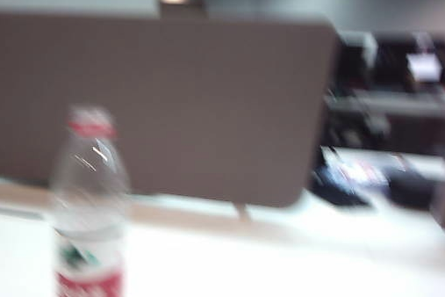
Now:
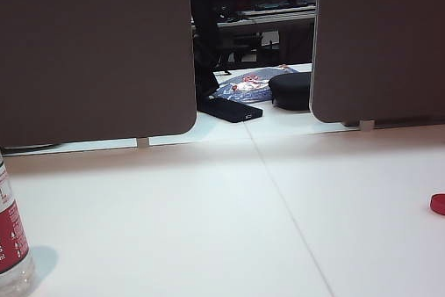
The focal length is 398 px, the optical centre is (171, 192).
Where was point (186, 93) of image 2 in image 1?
[297, 171]
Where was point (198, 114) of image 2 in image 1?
[303, 191]
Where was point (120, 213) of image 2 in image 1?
[213, 283]
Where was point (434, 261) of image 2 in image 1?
out of view
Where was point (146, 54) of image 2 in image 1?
[264, 127]
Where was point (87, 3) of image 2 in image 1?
[218, 73]
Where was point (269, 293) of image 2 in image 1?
out of view
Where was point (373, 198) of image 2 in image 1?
out of view
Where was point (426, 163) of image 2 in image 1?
out of view
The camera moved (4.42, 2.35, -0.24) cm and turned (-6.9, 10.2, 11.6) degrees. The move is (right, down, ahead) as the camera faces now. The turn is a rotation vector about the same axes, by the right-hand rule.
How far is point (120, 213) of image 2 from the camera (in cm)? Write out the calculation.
Match in image 1: (213, 283)
Lens distortion: small
Corrected for the turn = (213, 283) rotated by (6.9, -10.2, -11.6) degrees = (154, 231)
Disparity in x = 154 - 120 = 34 px
Pixels from centre = 154 - 171 = -17 px
Depth = (focal length * move right - pixels from centre * move ahead) / disparity = (398 * 4.42 - (-17) * (-0.24)) / 34 = (1759.16 - 4.08) / 34 = 1755.08 / 34 = 51.6 cm
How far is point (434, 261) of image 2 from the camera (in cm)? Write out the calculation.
Match in image 1: out of view, so can't triangulate
Estimated depth: about 37.5 cm
